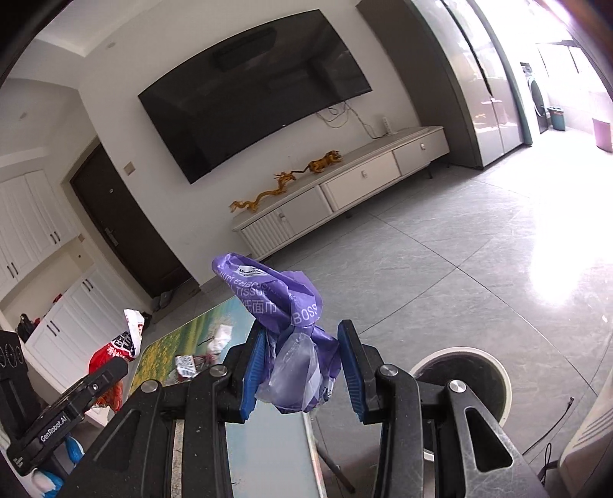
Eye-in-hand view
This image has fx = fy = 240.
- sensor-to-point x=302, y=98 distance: 1.39 m
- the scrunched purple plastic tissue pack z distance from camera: 0.11 m
